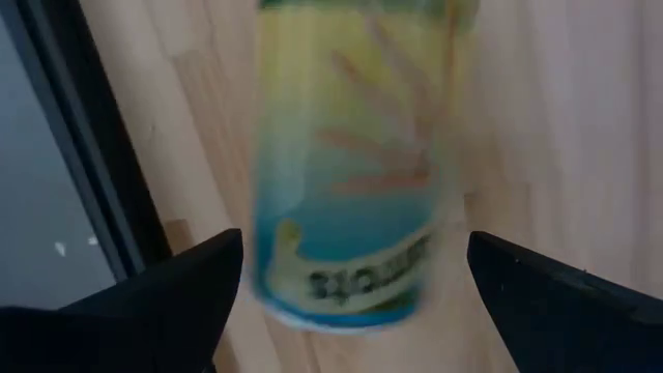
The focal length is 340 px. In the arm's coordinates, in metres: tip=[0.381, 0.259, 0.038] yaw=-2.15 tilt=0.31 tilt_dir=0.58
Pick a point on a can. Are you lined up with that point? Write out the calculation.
Can: pixel (355, 260)
Going straight down, the gripper lands at: (364, 248)
Offset right in the picture ≈ 0.001 m
Offset up in the picture ≈ 0.004 m
Picture right, in the arm's axes = (cos(yaw), sin(yaw)) = (cos(-2.15), sin(-2.15)) = (-0.547, -0.837)
Picture up, in the arm's axes = (-sin(yaw), cos(yaw)) = (0.837, -0.547)
Move = offset right * picture right + offset up * picture up = 0.001 * (-0.547, -0.837) + 0.004 * (0.837, -0.547) = (0.003, -0.003) m
Target = tip + move = (0.381, 0.259) + (0.003, -0.003) = (0.384, 0.256) m
Distance to move = sqrt(0.003^2 + (-0.003)^2) = 0.004 m
Lined up (within 0.02 m)? 0.004 < 0.02, so yes
